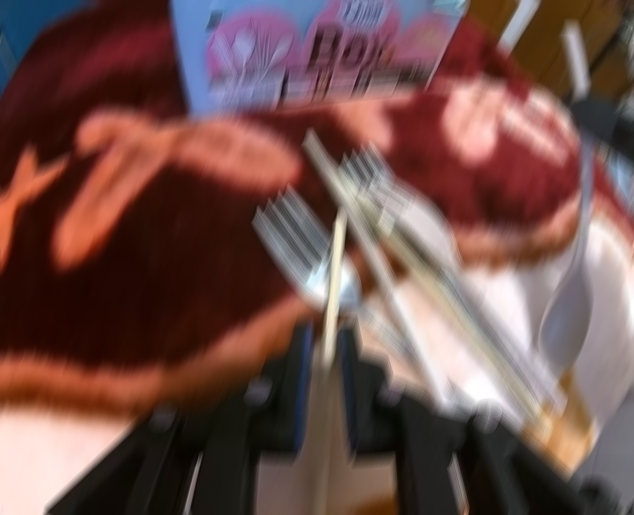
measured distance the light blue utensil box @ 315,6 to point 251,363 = 17 cm
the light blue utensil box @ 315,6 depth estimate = 12 cm
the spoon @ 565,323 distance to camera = 13 cm
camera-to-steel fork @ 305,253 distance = 14 cm
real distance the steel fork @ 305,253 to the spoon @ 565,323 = 14 cm
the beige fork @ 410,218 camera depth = 14 cm
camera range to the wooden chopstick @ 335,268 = 13 cm
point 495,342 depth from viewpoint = 13 cm
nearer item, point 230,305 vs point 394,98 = point 230,305
